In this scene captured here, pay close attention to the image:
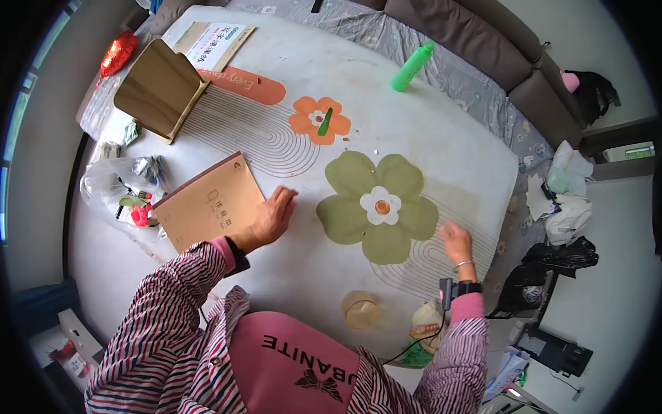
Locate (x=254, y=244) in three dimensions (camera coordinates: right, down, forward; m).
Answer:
(-0.148, 0.073, 0.406)

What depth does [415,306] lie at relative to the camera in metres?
0.53

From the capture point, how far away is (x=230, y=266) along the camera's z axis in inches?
14.15

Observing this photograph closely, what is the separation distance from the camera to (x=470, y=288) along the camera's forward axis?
33.7cm

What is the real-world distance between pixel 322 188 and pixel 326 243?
0.13 metres

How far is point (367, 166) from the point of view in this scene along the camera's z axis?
0.51 m

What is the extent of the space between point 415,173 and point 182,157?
594mm

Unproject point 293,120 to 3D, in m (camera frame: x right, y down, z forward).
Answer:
(-0.089, -0.204, 0.489)

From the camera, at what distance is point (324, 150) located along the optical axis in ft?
1.64

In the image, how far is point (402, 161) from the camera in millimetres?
518

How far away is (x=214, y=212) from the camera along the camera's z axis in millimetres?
457

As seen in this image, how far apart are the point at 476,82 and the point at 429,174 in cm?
94.4

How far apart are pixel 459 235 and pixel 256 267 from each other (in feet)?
1.50

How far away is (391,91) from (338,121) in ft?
0.58

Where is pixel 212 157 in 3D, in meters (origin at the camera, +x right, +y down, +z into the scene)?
(-0.287, -0.119, 0.467)

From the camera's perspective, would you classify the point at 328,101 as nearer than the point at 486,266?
Yes

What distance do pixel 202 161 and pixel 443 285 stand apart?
624 millimetres

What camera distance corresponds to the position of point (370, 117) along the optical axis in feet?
1.68

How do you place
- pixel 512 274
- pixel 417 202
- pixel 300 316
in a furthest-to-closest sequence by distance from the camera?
pixel 512 274, pixel 417 202, pixel 300 316

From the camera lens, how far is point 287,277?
48.0cm

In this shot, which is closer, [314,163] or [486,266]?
[314,163]

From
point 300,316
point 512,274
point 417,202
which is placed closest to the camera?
point 300,316
